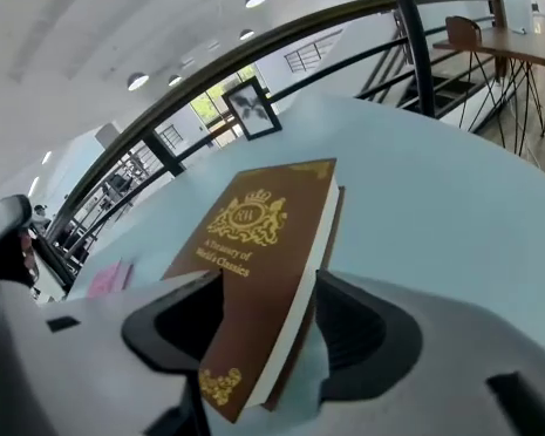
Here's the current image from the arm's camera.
Which of the two, point (x=368, y=82) or point (x=421, y=238), is further from the camera?
Point (x=368, y=82)
Would you say point (x=108, y=155) sits under 0.26 meters away from the camera?
No
At what distance from the camera does point (x=328, y=103) appear? Report lengths in m.
About 0.394 meters
Please give distance of point (x=368, y=82) from point (x=108, y=155). Report lengths in m.
About 2.750 meters
Distance of point (x=157, y=74) from the lens? Report lengths in m.
About 3.874 meters
Where along the depth axis is point (x=260, y=276), counting from the camera? Report lengths in m.
About 0.138 meters
Could you tell me how far apart point (x=157, y=74) and point (x=328, y=103) really are? Report lengths in m.
About 6.724 meters
In this picture, how far from the camera is point (x=142, y=107)? Report lengths in m.
About 4.346 meters
